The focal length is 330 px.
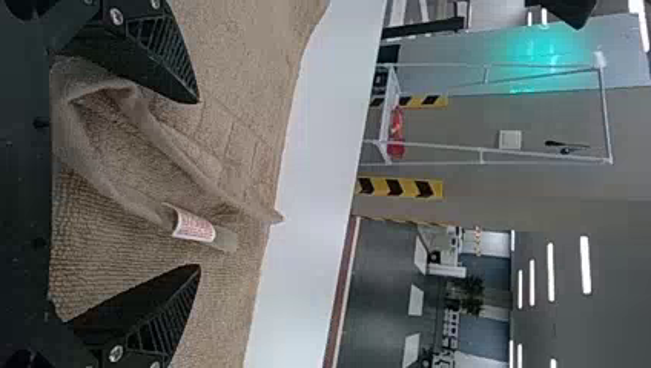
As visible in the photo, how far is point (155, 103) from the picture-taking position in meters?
0.184

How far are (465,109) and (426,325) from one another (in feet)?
25.137

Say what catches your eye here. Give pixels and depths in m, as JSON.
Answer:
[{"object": "raised hem", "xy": [185, 161], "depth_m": 0.195}]

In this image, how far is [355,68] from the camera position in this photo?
48.8 cm

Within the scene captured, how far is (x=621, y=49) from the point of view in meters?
1.978

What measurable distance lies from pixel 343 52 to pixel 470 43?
7.624ft

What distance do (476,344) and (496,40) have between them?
1261.5 centimetres

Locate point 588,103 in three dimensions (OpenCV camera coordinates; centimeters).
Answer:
(147.7, -45.3, 188.7)

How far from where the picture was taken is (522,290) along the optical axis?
390.75 inches

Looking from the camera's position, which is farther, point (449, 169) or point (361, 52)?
point (449, 169)

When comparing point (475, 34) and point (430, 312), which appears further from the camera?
point (430, 312)

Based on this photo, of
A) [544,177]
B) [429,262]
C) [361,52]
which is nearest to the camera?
[361,52]

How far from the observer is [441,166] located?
2.063 metres

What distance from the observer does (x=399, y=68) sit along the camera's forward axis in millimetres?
2422

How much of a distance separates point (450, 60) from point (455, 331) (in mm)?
12479

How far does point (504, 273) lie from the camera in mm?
12168

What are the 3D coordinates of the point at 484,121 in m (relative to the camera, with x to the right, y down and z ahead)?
(0.964, -0.381, 2.080)

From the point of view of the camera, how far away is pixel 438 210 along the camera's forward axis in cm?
234.2
